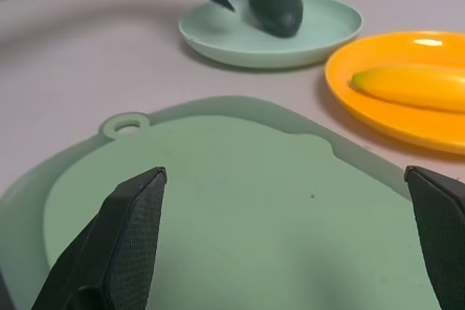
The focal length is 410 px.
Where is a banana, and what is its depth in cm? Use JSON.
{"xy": [423, 86], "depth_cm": 31.6}
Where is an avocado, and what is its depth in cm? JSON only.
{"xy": [274, 0], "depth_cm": 44.2}
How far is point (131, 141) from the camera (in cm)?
30.3
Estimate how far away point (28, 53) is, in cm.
45.2
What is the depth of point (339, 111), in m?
0.339
